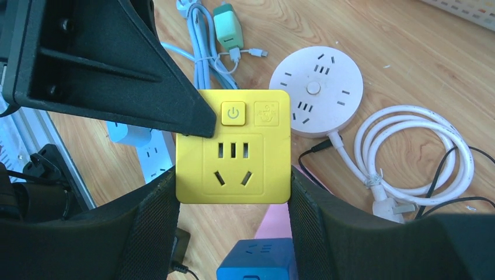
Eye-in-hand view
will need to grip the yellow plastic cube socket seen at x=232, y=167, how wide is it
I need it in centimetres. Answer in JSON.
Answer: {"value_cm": 5.8}
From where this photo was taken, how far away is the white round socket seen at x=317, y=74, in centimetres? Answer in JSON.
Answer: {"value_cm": 27.6}
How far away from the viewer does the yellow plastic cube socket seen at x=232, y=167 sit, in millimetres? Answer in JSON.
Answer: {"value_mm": 126}
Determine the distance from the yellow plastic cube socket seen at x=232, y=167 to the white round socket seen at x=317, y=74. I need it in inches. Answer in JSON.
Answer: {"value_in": 7.6}
